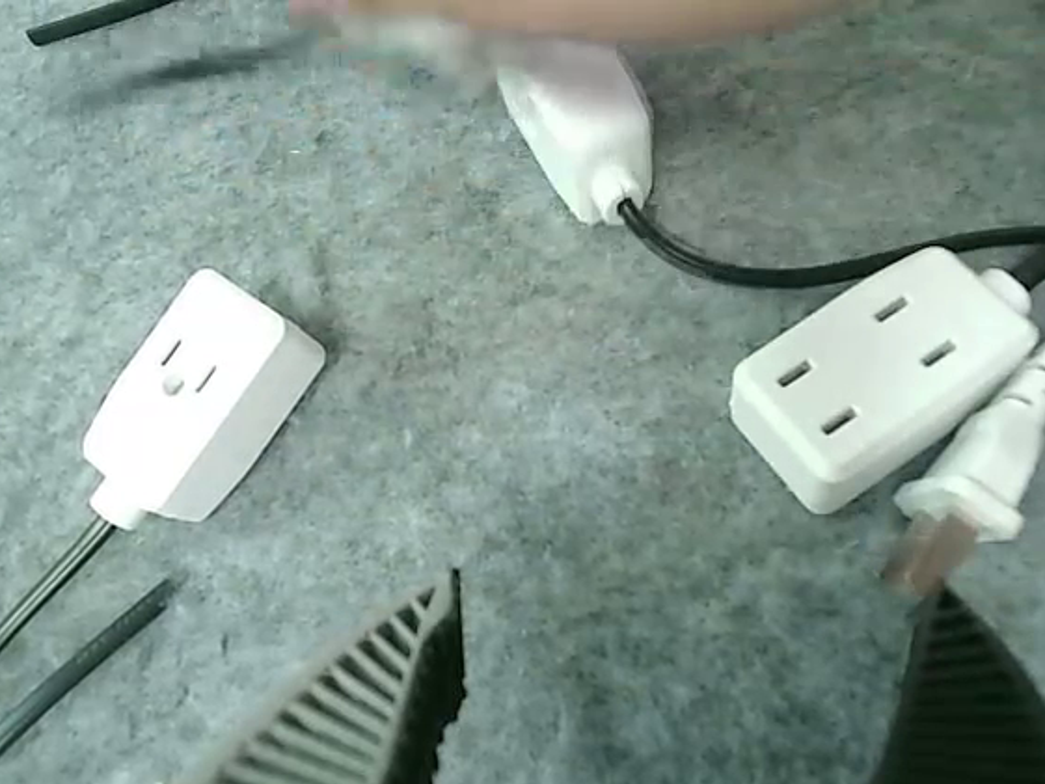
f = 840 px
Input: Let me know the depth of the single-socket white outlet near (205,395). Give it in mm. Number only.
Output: 160
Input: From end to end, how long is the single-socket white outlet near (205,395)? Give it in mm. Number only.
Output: 51
